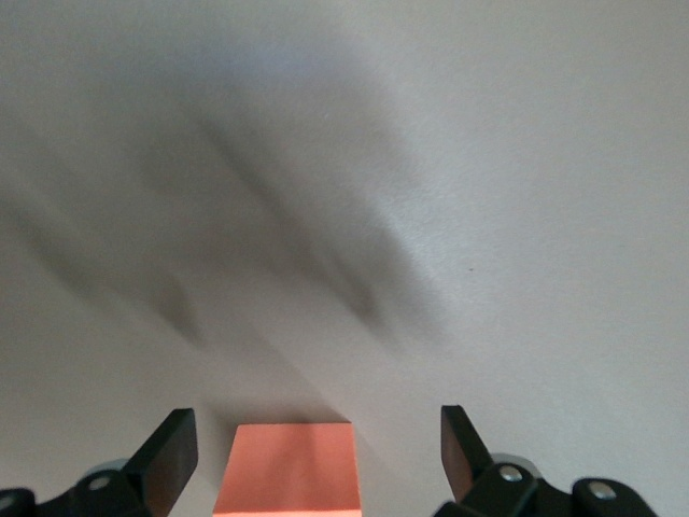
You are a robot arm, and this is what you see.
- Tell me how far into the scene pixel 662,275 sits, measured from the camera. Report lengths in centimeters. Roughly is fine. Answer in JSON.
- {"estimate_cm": 21}
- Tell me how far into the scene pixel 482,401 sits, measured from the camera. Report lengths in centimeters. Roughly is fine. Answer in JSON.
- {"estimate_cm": 22}
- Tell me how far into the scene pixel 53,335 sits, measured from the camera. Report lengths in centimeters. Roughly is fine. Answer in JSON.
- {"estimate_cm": 21}
